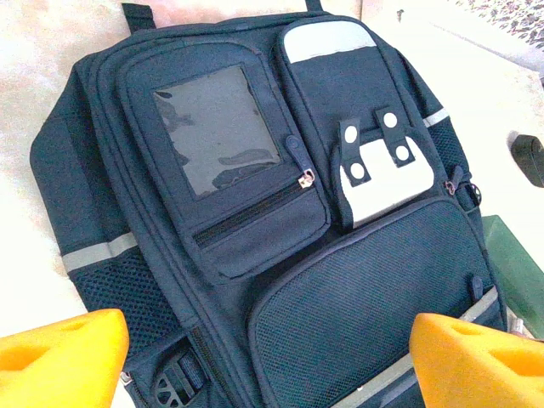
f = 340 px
Q1. I'm aiming for the zipper at <206, 237>: left or right from here?
A1. left

Q2. If the end effector should aim straight at the black buckle at <182, 377>, what in-plane move is needed, in centimeters?
A2. 5 to the left, then 12 down

Q3. Still short of the black buckle at <182, 377> after the jaws advance 3 cm straight ahead?
A3. yes

Q4. How far is it, along the gripper's heading, from the fingertips to the bag at <257, 190>, in centimeters? Digits only.
A4. 16

Q5. How far forward until the jaws are level with the zipper at <206, 237>, in centimeters? Digits only.
A5. 13

